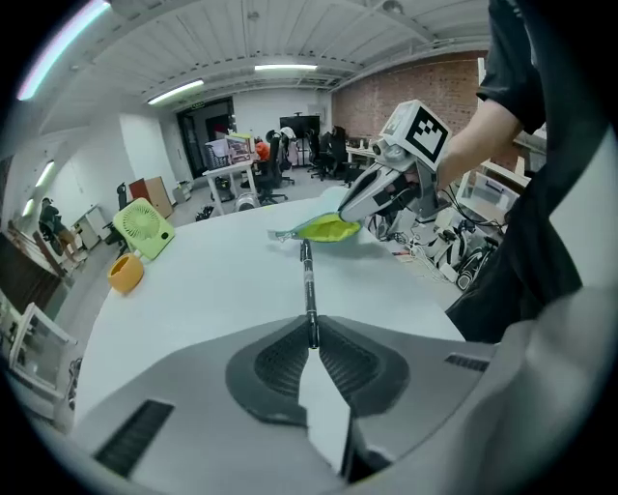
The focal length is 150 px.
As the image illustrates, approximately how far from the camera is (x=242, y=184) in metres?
1.937

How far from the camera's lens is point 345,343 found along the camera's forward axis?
0.072m

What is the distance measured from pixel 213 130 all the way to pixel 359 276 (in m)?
5.428

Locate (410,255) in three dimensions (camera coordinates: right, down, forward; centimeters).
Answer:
(104.7, 9.1, 131.7)

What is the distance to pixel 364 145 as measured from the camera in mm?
2819

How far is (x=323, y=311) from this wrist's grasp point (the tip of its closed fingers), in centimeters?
8.7

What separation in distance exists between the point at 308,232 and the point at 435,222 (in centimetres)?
215.9

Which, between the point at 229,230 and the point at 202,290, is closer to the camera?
the point at 202,290

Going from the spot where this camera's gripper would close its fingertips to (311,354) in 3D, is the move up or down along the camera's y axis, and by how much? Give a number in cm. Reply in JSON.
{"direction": "down", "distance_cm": 7.1}

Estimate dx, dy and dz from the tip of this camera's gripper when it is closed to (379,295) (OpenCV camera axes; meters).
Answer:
(0.099, 0.020, 0.092)

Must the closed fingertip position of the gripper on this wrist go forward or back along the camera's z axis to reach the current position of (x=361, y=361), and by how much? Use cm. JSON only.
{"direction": "back", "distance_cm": 4.3}

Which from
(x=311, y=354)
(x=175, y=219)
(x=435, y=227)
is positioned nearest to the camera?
(x=311, y=354)

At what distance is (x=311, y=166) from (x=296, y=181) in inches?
63.84

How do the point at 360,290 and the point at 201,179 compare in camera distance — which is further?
the point at 201,179

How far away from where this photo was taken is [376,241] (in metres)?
0.301

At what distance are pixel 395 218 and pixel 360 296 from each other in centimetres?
160.1

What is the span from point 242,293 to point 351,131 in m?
4.408

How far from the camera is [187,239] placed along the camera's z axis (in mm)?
340

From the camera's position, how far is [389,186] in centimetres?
16.7

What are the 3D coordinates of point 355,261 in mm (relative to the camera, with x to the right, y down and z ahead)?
(86, 27, 259)

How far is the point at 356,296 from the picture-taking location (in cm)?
20.4

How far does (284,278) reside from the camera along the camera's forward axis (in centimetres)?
23.6

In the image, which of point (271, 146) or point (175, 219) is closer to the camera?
point (271, 146)

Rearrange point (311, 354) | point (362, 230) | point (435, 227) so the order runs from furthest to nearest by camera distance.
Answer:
point (435, 227) > point (362, 230) > point (311, 354)

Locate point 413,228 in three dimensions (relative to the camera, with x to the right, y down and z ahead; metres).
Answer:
(1.383, -0.241, 1.672)

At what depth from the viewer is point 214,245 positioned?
315 mm

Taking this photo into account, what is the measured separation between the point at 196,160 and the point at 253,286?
5.530 metres
